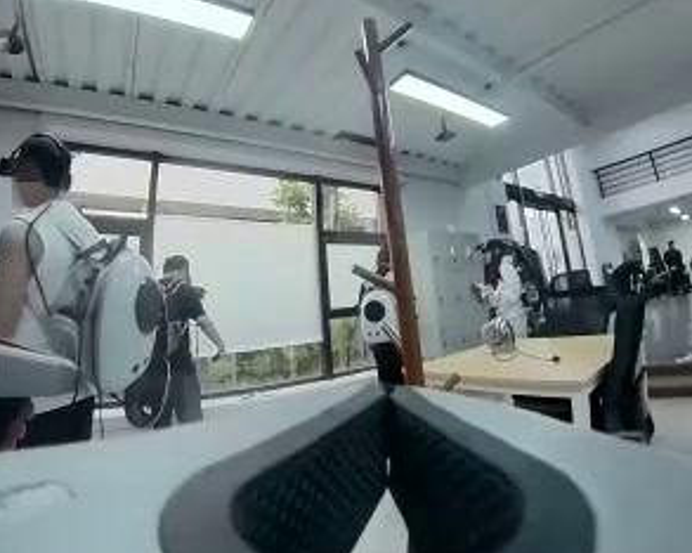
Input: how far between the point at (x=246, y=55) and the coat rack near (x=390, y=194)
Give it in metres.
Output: 2.194 metres
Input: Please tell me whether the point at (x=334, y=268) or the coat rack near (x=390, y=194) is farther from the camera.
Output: the point at (x=334, y=268)
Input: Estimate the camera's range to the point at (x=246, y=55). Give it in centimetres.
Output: 213.9 centimetres
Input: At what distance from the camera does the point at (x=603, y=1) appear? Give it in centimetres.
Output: 151.3 centimetres
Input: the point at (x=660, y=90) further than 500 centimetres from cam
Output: no
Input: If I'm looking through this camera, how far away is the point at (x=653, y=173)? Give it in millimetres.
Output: 3969 millimetres
